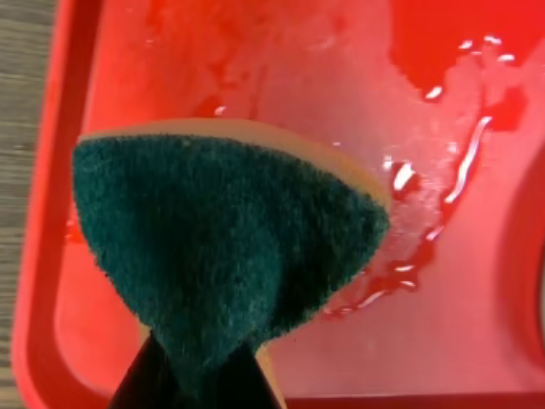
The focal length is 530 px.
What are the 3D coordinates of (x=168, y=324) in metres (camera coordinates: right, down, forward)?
(-0.016, 0.018, 0.080)

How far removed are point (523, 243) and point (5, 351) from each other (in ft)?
0.737

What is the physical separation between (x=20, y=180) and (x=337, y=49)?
0.396ft

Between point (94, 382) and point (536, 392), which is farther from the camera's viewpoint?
point (536, 392)

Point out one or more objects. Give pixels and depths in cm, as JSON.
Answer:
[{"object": "sponge", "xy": [222, 248], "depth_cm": 8.1}]

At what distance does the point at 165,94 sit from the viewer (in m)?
0.172

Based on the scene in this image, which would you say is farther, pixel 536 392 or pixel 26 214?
pixel 536 392

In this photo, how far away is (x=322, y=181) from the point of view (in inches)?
3.47

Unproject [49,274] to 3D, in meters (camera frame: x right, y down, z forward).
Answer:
(-0.074, 0.023, 0.166)

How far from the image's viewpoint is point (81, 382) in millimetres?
184

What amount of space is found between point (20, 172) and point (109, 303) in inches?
2.19

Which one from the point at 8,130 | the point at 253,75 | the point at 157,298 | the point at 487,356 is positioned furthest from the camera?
the point at 487,356

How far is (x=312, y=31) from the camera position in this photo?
0.189m

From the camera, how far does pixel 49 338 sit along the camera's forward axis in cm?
17.4

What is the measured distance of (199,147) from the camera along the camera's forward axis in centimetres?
8.3

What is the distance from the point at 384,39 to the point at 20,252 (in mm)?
152

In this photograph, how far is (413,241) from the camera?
232 millimetres

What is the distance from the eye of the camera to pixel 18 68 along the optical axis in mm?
151
